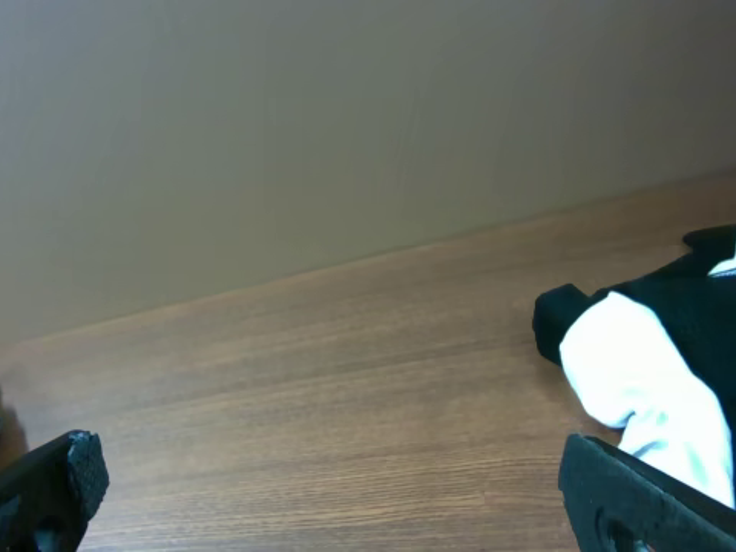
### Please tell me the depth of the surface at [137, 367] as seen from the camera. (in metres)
0.555

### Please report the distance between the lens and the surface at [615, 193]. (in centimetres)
58.4

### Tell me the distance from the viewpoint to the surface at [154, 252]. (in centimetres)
65.0

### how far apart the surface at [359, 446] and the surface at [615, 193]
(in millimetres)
426

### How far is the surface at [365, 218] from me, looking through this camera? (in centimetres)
61.2

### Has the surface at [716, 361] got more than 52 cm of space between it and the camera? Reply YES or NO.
NO

